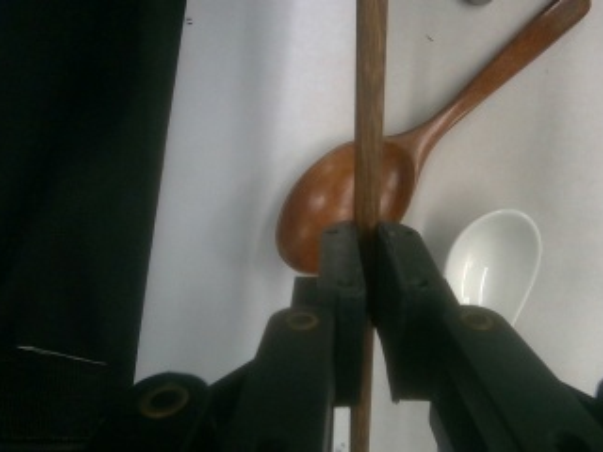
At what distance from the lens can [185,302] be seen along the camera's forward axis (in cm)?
16.5

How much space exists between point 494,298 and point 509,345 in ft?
0.40

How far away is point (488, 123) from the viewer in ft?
0.59

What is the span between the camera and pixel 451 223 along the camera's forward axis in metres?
0.18

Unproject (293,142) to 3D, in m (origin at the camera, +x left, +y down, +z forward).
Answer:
(0.003, -0.034, 0.169)

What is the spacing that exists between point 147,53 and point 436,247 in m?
0.15

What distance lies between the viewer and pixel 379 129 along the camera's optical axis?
0.271ft

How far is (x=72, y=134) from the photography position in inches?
7.59

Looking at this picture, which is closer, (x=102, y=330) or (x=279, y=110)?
(x=279, y=110)

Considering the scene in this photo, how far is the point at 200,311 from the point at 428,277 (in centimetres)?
11.6

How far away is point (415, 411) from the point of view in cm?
17.7

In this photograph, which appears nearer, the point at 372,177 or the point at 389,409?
the point at 372,177

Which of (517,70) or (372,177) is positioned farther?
(517,70)

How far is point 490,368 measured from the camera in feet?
0.18

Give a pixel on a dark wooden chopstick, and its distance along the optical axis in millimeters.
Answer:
(368, 113), 81 millimeters

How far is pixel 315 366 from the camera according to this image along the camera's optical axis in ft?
0.19

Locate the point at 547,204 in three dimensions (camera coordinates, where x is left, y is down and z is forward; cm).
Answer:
(-11.6, -1.0, 18.4)

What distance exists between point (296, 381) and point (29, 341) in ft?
0.72
